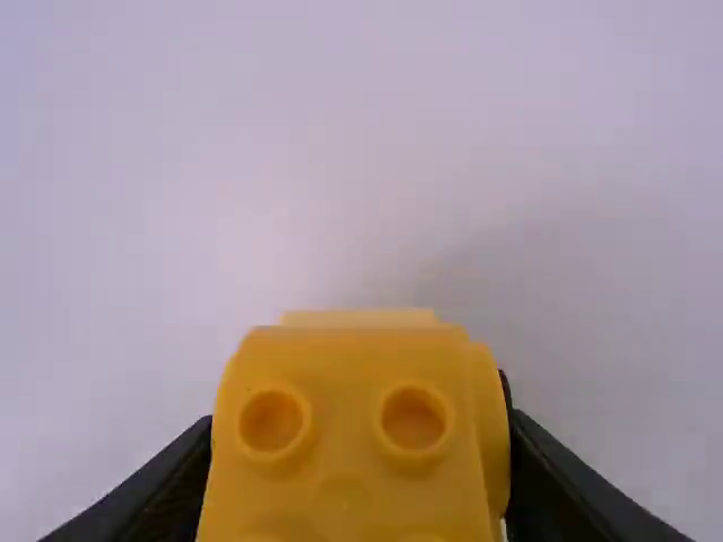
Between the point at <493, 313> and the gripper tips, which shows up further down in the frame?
the gripper tips
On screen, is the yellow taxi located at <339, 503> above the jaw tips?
no
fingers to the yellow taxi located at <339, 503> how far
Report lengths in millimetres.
about 34 millimetres
